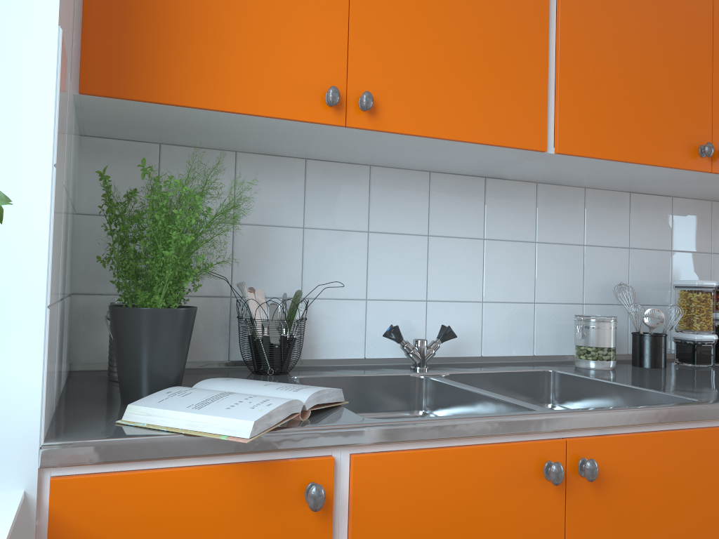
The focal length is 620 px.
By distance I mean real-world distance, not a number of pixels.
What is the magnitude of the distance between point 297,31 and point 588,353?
117 cm

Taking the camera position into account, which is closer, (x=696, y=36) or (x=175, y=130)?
(x=175, y=130)

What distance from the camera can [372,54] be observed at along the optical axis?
1.33m

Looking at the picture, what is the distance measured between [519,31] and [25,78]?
111 cm

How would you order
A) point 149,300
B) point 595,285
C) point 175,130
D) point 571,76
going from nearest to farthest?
point 149,300
point 175,130
point 571,76
point 595,285

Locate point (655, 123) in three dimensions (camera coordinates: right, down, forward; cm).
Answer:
(82, -36, 162)

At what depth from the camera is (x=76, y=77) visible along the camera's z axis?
113 cm

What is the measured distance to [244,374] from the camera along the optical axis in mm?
1453

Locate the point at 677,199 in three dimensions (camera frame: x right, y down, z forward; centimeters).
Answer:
(115, -22, 213)

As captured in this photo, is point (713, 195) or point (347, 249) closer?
point (347, 249)

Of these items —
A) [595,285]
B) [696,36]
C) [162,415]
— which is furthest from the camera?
[595,285]

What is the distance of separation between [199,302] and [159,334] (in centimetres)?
50

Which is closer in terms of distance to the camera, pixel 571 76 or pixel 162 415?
pixel 162 415

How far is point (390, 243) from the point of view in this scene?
173 cm

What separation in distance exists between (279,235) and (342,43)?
1.73 ft

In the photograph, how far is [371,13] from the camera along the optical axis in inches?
52.5

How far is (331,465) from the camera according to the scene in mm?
950

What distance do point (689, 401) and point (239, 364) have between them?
3.36 feet

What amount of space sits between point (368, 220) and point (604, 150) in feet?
2.06

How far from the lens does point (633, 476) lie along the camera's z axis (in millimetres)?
1162

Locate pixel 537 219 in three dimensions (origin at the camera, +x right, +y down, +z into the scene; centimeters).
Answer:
(61, -13, 192)

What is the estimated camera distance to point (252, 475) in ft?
2.97

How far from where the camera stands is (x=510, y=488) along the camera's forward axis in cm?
106
